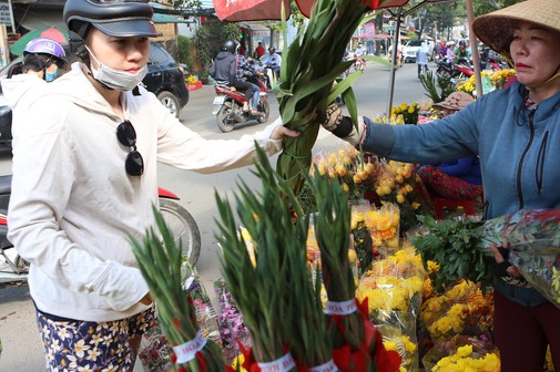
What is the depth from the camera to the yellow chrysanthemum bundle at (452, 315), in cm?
239.7
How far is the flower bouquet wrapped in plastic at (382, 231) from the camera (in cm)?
264.6
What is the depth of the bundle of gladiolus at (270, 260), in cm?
83.2
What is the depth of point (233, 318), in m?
2.086
